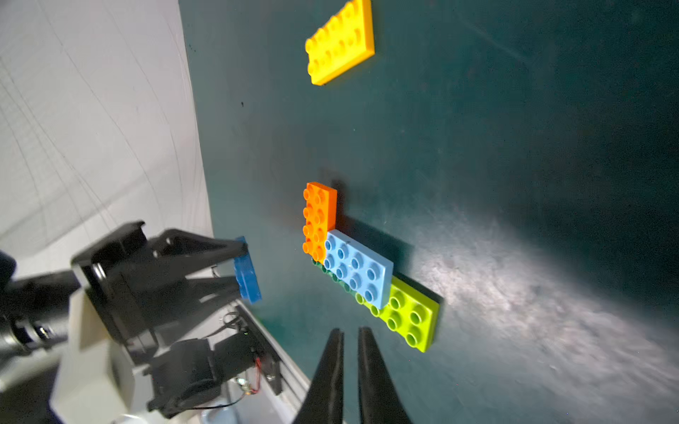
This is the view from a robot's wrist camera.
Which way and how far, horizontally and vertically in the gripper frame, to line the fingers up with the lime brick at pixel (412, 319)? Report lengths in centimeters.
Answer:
5 cm to the right / 4 cm down
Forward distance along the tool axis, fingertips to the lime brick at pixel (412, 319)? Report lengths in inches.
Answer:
2 in
